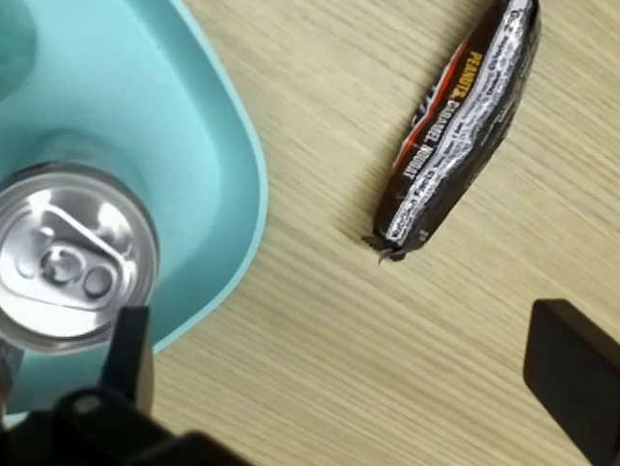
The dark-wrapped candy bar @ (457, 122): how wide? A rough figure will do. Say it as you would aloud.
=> four centimetres
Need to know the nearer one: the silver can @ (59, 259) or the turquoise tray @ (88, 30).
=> the silver can
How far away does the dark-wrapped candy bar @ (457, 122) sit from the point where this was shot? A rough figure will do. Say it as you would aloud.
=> twenty-nine centimetres
